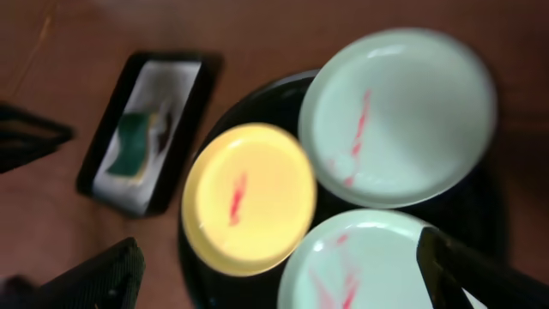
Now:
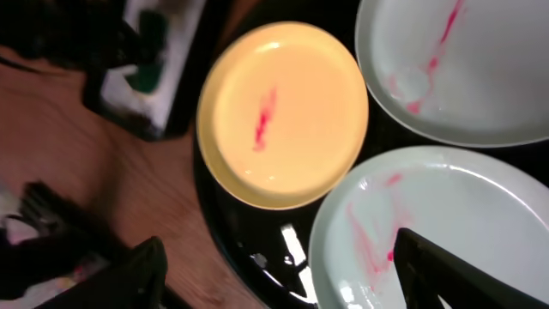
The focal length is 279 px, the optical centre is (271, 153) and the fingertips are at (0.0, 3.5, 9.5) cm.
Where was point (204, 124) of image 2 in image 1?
[188, 206]
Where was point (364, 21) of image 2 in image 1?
[305, 123]
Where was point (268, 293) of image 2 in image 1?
out of view
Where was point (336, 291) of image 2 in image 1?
out of view
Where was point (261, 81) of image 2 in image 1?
[233, 168]
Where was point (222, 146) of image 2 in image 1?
[203, 224]
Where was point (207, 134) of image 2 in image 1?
[190, 215]
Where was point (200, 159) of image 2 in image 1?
[183, 238]
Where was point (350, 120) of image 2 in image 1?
[302, 195]
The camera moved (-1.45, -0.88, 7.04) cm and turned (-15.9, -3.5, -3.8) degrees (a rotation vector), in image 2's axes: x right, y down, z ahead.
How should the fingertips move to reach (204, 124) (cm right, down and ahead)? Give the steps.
In image 1: (188, 206)
Lens distortion: small
Corrected for the turn = (188, 206) rotated by (15.9, 3.5, 3.8) degrees = (206, 123)
Shift in x = 206 − 204 = 2 px, too small to triangulate
Depth by eye ≈ 31.7 cm
Right of the camera = (x − centre x) × depth / focal length = (204 − 271) × 31.7 / 279 = -7.6 cm
Down from the camera = (y − centre y) × depth / focal length = (124 − 153) × 31.7 / 279 = -3.3 cm
From the fingertips = (right, down, depth) − fingertips = (-7.6, -3.3, 31.7) − (0.0, 3.5, 9.5) = (-7.6, -6.8, 22.2) cm
If I closed now, would that point be between the fingertips? no
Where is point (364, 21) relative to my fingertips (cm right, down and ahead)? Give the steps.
In image 1: (305, 123)
Lens distortion: small
Corrected for the turn = (305, 123) rotated by (15.9, 3.5, 3.8) degrees = (330, 43)
Shift in x = 330 − 364 = -34 px
Pixels from centre = 330 − 271 = 59 px
Depth = (focal length × move right − pixels from centre × move ahead) / shift = (279 × (-1.45) − 59 × 7.04) / (-34) = (-404.55 − 415.36) / (-34) = -819.91 / (-34) = 24.1 cm
Right of the camera = (x − centre x) × depth / focal length = (364 − 271) × 24.1 / 279 = 8.0 cm
Down from the camera = (y − centre y) × depth / focal length = (21 − 153) × 24.1 / 279 = -11.4 cm
From the fingertips = (right, down, depth) − fingertips = (8.0, -11.4, 24.1) − (0.0, 3.5, 9.5) = (8.0, -14.9, 14.6) cm
If I closed now, would that point be between the fingertips? no
